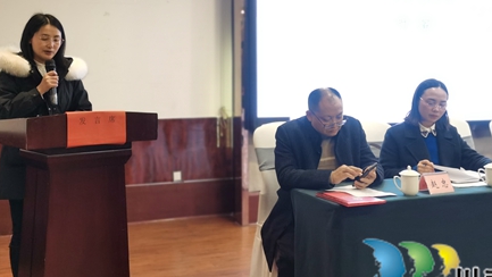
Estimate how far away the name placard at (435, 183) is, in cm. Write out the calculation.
Edge pixels: (420, 183), (451, 183)
Physical span parallel to the image plane ≈ 14.2 cm
Apparent span = 451 − 420 = 31 px
Focal length ≈ 570 px
Distance = focal length × physical span ÷ apparent span = 570 × 14.2 ÷ 31 = 261.1 cm
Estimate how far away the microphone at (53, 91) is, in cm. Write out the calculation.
Edge pixels: (49, 60), (52, 113)
Physical span parallel to the image plane ≈ 30.0 cm
Apparent span = √((52 − 49)² + (113 − 60)²) = 53 px
Distance = focal length × physical span ÷ apparent span = 570 × 30.0 ÷ 53 = 322.6 cm
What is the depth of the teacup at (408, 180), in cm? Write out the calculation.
Edge pixels: (399, 173), (418, 192)
Physical span parallel to the image plane ≈ 12.0 cm
Apparent span = √((418 − 399)² + (192 − 173)²) = 27 px
Distance = focal length × physical span ÷ apparent span = 570 × 12.0 ÷ 27 = 253.3 cm
